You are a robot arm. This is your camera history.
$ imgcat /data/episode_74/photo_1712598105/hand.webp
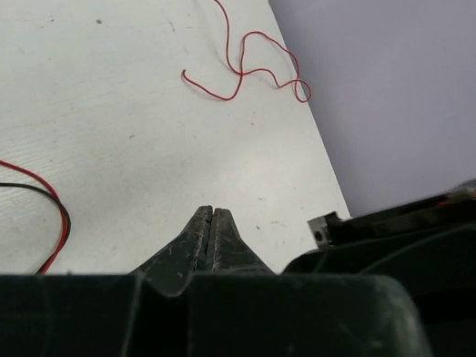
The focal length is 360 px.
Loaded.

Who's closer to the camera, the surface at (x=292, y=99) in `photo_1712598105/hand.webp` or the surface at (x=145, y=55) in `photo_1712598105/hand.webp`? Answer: The surface at (x=145, y=55) in `photo_1712598105/hand.webp`.
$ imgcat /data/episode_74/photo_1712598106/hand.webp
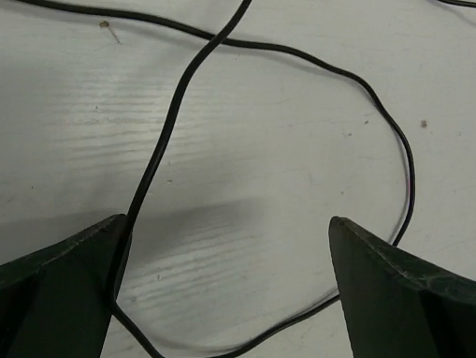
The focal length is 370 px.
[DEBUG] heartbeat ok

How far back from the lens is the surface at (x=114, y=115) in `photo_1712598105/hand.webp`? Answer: Approx. 40.5 centimeters.
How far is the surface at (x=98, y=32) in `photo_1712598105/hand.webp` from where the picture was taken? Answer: Approx. 41.0 centimeters.
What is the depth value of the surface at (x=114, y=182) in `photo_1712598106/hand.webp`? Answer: Approx. 15.4 centimeters.
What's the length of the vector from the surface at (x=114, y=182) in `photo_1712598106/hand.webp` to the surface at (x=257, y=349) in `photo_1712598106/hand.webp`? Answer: Approx. 12.1 centimeters.
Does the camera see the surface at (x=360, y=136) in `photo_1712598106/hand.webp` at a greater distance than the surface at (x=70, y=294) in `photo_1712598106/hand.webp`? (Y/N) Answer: Y.
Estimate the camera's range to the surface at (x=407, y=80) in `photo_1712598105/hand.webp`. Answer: Approx. 63.7 centimeters.
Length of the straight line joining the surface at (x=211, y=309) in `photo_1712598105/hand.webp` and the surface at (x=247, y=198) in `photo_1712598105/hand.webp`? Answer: Approx. 50.7 centimeters.
